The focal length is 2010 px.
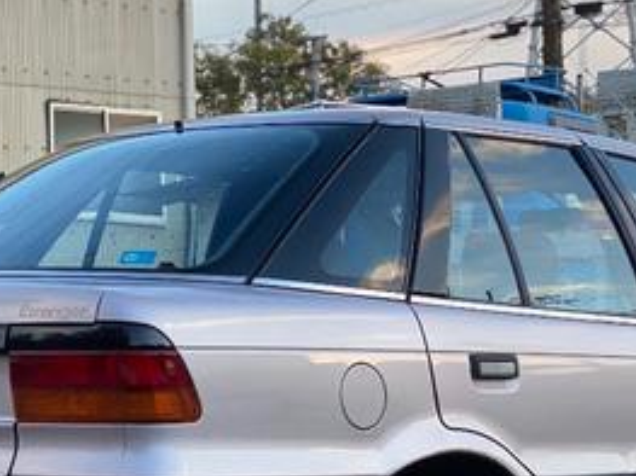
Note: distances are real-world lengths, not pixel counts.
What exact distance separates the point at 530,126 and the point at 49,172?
1.40 metres

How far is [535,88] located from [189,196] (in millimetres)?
9212

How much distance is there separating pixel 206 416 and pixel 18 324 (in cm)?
48

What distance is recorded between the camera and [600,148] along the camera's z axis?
6.01 m

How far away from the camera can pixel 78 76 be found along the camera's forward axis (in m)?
23.8

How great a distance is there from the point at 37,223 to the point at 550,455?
1.51 metres

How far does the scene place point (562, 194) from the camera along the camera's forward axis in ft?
19.1

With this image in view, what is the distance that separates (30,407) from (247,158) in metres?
1.07

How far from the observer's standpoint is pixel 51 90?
23562mm

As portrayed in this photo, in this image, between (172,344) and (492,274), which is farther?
(492,274)

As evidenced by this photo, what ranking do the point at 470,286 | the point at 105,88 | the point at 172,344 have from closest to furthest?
the point at 172,344 → the point at 470,286 → the point at 105,88

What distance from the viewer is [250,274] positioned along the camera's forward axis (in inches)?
192

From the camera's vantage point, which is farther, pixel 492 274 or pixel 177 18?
pixel 177 18

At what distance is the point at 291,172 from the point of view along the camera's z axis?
5175mm

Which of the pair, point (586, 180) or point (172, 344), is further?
point (586, 180)

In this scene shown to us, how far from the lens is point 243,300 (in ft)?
15.4

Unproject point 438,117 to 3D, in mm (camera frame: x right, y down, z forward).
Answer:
(334, -333, 5582)

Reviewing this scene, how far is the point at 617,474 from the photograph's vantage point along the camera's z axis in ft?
18.0

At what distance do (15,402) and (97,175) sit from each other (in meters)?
1.19

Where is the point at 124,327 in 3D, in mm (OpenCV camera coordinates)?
(-428, 198, 4456)

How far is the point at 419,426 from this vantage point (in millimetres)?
4923

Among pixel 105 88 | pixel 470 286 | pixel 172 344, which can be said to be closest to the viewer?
pixel 172 344

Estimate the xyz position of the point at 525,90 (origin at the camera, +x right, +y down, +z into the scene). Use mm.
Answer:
(1405, -994, 13672)
